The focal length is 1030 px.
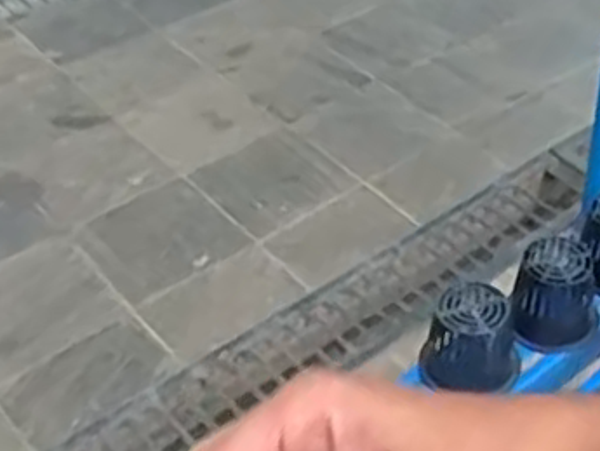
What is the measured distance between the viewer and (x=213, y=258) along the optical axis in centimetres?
214.0

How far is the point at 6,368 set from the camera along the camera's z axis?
6.449 feet

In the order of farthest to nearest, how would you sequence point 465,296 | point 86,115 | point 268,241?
point 86,115
point 268,241
point 465,296

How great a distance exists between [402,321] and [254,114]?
2.529 ft

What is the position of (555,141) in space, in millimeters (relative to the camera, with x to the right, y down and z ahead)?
(606, -197, 2387)

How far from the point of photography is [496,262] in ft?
6.90

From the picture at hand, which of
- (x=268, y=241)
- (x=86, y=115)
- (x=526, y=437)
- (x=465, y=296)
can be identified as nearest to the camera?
(x=526, y=437)

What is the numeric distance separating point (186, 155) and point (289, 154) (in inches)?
10.02

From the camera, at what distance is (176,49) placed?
2.69 metres

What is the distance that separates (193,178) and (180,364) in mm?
487

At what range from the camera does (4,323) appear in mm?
2033

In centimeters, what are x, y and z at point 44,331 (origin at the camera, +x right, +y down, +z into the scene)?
(-47.1, 19.5, 201.8)

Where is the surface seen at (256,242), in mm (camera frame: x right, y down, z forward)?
(-86, 34, 2169)

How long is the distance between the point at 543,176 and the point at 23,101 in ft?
4.21

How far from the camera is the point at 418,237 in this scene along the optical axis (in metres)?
2.15

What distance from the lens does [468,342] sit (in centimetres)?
76.4

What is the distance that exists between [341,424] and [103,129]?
2185 mm

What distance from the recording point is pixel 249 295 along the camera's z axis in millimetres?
2081

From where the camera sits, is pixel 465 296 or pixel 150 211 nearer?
pixel 465 296

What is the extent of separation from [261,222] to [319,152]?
24.5 centimetres

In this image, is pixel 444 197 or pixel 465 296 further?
pixel 444 197

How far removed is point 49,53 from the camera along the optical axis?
2.77m
